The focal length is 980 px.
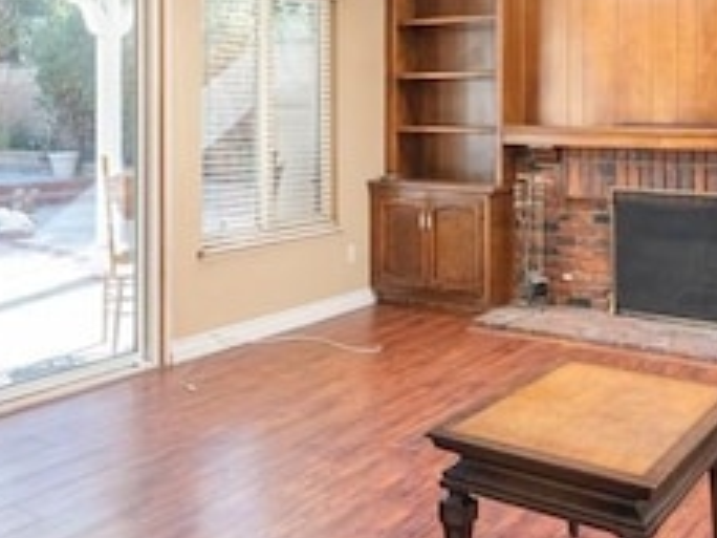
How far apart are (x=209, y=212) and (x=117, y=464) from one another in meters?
2.08

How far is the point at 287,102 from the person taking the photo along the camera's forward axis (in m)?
6.01

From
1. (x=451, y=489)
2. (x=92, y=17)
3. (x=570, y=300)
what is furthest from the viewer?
(x=570, y=300)

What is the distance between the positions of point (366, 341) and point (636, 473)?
360cm

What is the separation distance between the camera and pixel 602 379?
2792 mm

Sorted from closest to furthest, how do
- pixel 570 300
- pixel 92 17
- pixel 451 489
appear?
pixel 451 489, pixel 92 17, pixel 570 300

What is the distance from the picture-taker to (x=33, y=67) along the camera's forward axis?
14.6ft

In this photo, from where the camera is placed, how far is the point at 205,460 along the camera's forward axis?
370 cm

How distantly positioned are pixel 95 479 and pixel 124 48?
2309 millimetres

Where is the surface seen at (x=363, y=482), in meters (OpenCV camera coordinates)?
(0.02, 0.76, 3.48)

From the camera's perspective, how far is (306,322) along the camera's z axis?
20.0ft

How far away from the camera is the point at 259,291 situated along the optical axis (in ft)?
18.9

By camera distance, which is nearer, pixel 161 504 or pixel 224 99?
pixel 161 504

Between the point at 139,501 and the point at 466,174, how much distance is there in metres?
4.04

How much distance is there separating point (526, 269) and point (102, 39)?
122 inches

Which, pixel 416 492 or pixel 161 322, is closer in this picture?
pixel 416 492

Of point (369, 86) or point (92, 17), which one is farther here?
point (369, 86)

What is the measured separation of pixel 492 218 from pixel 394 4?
1639 millimetres

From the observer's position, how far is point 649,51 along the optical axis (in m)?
5.91

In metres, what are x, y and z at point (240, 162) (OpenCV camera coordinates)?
(-0.68, -0.62, 5.68)

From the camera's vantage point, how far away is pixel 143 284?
16.6 feet

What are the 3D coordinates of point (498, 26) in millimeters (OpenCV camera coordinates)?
(884, -1527, 6155)

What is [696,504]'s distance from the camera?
3277 millimetres
